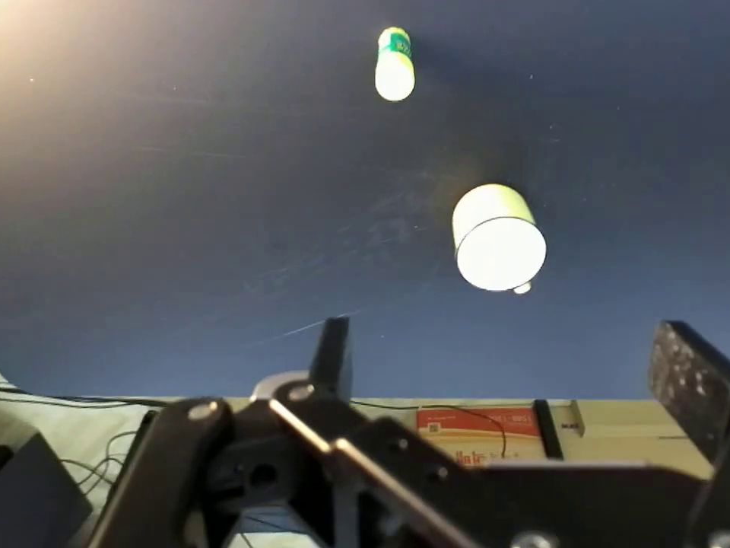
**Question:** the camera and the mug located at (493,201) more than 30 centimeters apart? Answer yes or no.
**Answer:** yes

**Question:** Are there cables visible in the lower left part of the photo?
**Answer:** Yes, there are dark cables in the lower left.

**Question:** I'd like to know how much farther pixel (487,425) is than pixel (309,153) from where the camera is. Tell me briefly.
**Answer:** Close to 117.8 centimeters.

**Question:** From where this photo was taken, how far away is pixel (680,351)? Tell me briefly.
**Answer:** About 14.0 centimeters.

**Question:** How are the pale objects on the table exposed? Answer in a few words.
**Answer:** Overexposed, with washed-out white areas.

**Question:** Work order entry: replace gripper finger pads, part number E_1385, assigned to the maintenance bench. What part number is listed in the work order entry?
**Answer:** The part number listed is E_1385.

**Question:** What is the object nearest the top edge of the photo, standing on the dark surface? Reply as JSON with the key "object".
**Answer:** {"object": "small pale bottle-like cylinder with a green band"}

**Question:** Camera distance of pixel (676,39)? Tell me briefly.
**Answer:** It's roughly 52.9 centimeters from the lens.

